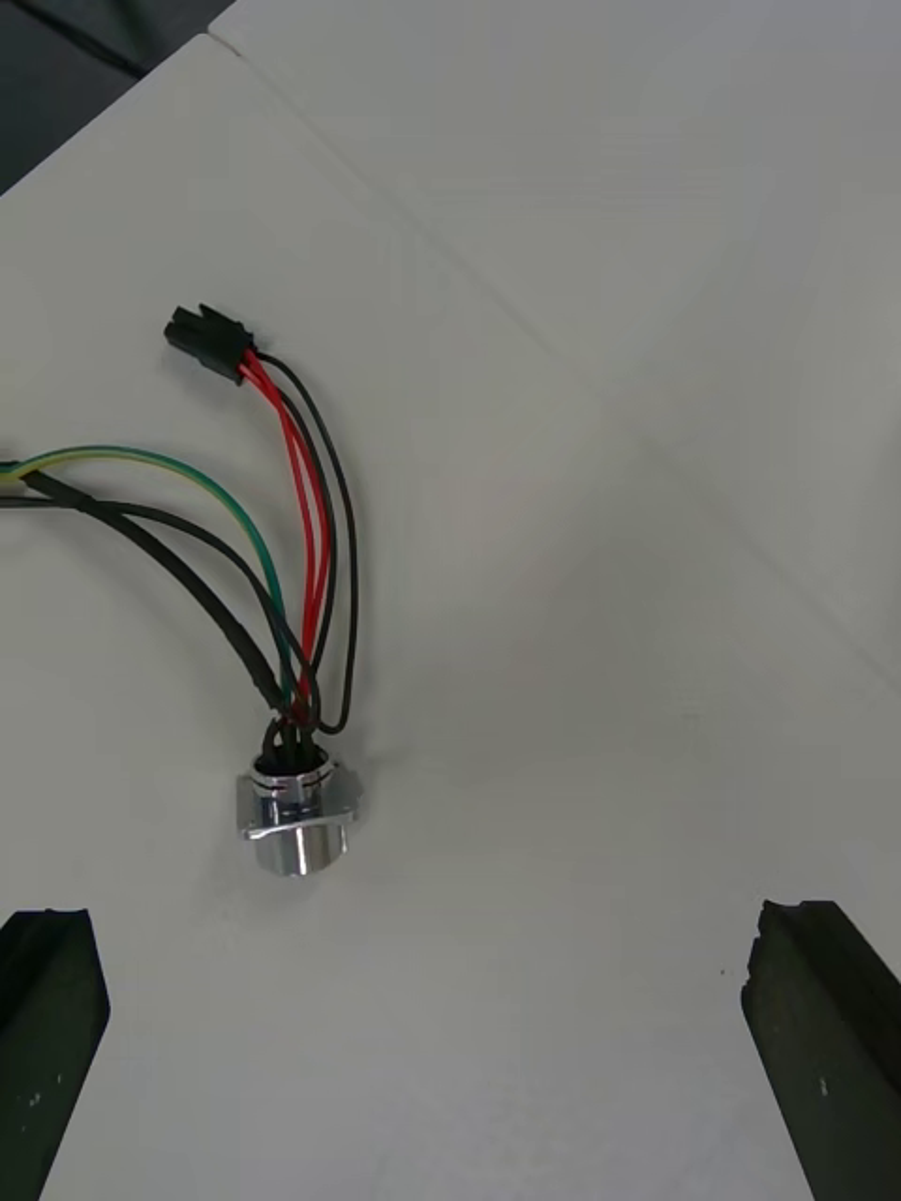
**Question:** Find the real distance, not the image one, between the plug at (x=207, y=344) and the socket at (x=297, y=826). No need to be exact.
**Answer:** That's roughly 6 in.

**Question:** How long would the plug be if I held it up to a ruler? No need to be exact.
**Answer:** I'd guess 1 in.

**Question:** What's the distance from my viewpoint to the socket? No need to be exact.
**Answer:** I'd estimate 8 in.

